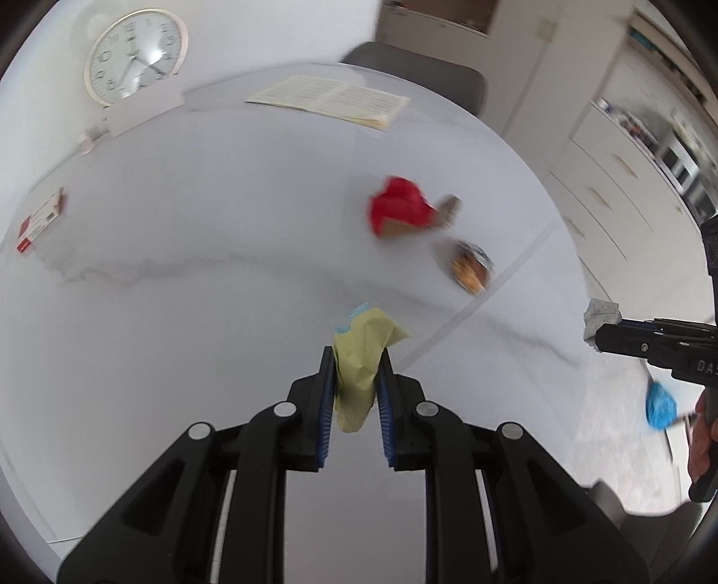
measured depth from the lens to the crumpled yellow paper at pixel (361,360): 9.8 centimeters
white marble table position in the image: (180,270)
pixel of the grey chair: (418,72)
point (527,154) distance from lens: 141.6 centimeters
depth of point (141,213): 27.6 centimeters
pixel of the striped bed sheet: Can't see any striped bed sheet
